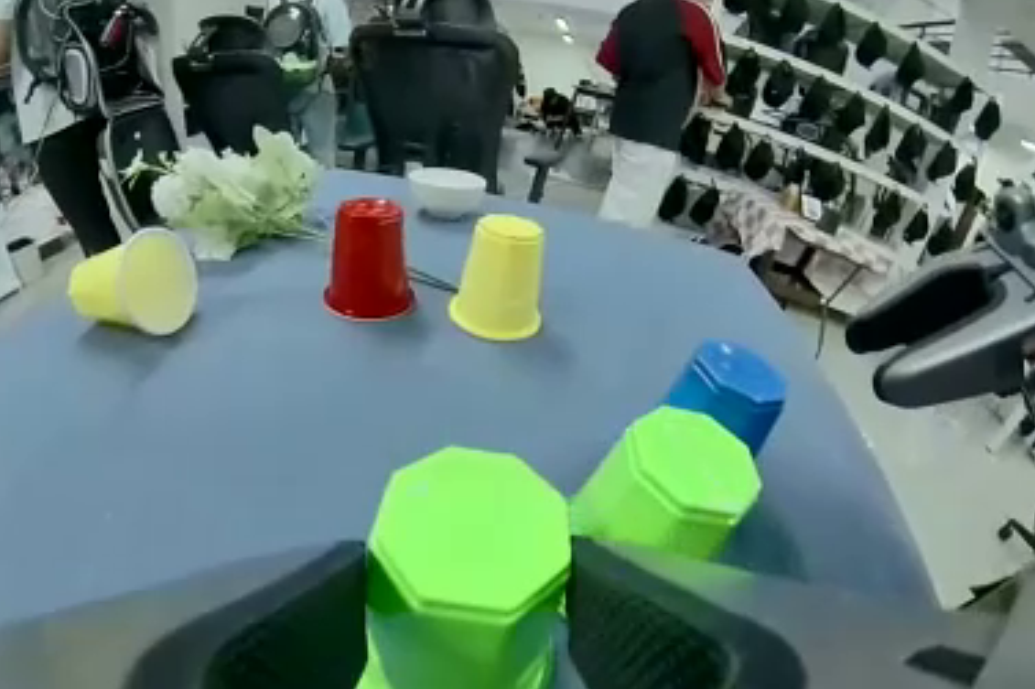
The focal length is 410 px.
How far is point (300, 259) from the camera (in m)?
0.383
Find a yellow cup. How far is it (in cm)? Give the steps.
Location: (495, 303)
Edges: (493, 339), (499, 215)
Apparent span = sqrt((499 - 493)^2 + (339 - 215)^2) = 124 px
Real span ≈ 9.0 cm
Depth = focal length * real span / apparent span = 410 * 9.0 / 124 = 29.8 cm
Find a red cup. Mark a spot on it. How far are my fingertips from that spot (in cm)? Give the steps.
Where the fingertips would meet: at (489, 535), depth ≈ 11.0 cm
Red cup: at (369, 267), depth ≈ 29.6 cm
Forward = object depth - fingertip depth = 29.6 - 11.0 = 18.6 cm
Right of the fingertips ≈ -7.5 cm
Down from the fingertips ≈ -11.0 cm
Straight-line distance = sqrt(forward^2 + right^2 + down^2) = sqrt(18.6^2 + (-7.5)^2 + (-11.0)^2) = 22.9 cm
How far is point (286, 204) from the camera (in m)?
0.417
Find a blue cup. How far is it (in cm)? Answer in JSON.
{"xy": [728, 385], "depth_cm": 16.3}
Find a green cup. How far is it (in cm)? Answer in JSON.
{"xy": [470, 547], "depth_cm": 8.6}
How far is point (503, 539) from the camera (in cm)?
8.9
